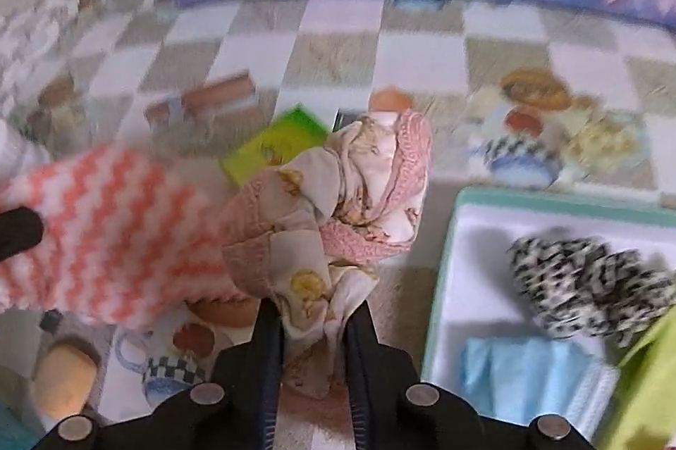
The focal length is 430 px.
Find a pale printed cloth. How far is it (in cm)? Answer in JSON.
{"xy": [309, 227], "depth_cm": 10.9}
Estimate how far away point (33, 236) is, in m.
0.16
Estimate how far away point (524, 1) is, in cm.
30.5
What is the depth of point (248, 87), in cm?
31.8
